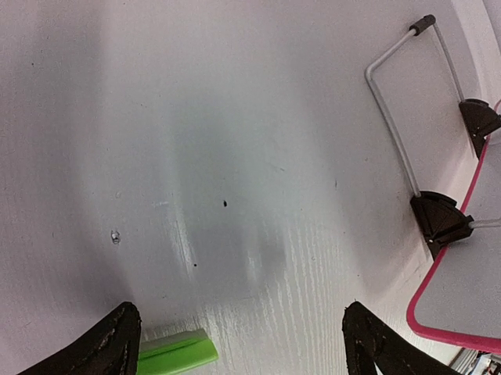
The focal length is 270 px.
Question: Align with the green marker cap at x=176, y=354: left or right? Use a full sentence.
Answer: For alignment with the green marker cap at x=176, y=354, the direction of travel is left.

